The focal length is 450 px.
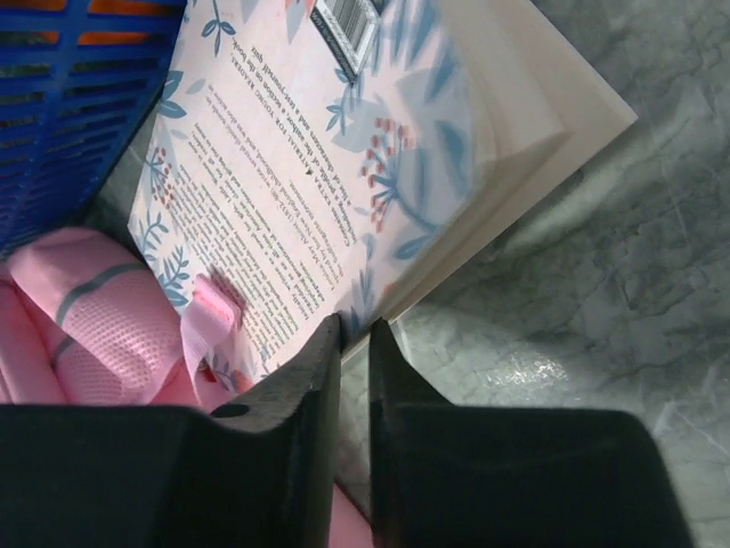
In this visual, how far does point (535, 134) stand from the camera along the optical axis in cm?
10.3

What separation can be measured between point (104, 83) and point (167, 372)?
0.133m

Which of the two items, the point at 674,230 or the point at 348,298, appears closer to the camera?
the point at 674,230

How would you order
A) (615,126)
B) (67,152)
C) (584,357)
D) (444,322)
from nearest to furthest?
(615,126) < (584,357) < (444,322) < (67,152)

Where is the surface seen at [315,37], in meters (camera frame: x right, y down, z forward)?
(-0.016, -0.066, 0.125)

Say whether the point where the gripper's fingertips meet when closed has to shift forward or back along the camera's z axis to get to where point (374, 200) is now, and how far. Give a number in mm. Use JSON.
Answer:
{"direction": "back", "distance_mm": 20}

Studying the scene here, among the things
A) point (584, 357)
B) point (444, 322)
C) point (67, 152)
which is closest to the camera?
point (584, 357)

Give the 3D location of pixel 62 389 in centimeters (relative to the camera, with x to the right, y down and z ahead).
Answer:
(-17.5, 6.6, 24.8)

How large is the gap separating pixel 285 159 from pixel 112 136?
13.8cm

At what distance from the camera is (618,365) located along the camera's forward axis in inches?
4.80

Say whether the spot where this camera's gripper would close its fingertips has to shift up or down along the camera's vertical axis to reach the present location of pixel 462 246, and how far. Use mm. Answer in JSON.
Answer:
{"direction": "up", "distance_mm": 26}

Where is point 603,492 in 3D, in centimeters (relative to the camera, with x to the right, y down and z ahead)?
(1.5, 1.5, 3.0)

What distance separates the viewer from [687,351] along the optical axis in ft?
0.361

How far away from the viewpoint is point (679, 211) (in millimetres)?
102

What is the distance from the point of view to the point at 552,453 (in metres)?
0.031

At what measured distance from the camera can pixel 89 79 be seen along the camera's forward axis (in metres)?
0.167

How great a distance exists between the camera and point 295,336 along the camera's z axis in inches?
6.82

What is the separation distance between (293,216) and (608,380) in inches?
4.34

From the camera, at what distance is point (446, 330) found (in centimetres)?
15.5

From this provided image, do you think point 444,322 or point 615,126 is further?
point 444,322

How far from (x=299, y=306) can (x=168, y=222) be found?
86 millimetres

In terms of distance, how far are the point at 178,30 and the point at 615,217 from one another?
6.65 inches

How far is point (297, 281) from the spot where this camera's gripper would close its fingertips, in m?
0.032

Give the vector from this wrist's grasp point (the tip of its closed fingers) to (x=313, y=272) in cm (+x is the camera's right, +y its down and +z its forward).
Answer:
(-1.6, -1.8, 0.9)

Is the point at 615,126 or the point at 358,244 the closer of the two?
the point at 615,126

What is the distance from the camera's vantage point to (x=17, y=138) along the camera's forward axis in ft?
0.587

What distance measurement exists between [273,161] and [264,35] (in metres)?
0.038
